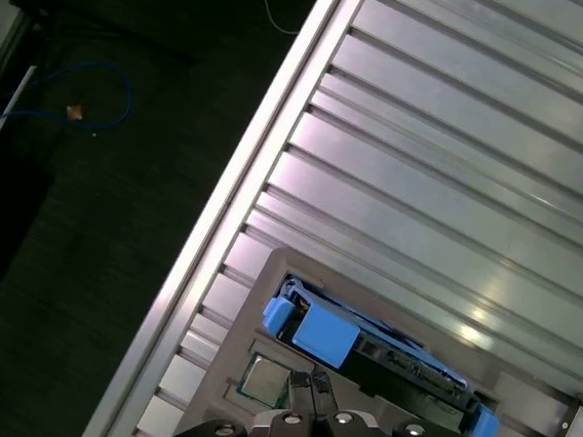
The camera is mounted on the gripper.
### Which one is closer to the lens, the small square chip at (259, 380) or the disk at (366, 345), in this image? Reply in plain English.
The disk, by the look of it.

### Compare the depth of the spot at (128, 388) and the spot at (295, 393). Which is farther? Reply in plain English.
Looks like the spot at (128, 388).

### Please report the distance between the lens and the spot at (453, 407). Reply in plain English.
That's 19.2 centimetres.

